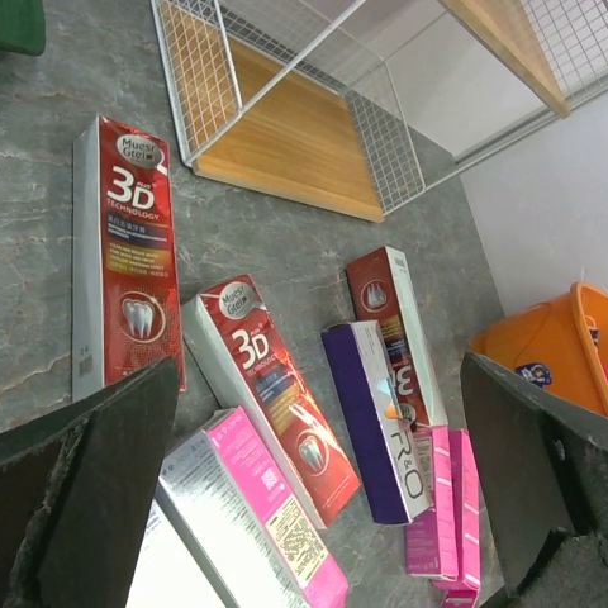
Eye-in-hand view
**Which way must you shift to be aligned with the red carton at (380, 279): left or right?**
right

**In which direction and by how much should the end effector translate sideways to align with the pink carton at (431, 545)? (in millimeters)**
103 mm to the right

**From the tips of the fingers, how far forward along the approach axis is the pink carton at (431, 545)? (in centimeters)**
4.2 cm

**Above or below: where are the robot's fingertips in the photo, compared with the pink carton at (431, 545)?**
above

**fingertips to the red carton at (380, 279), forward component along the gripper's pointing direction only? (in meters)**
0.281 m

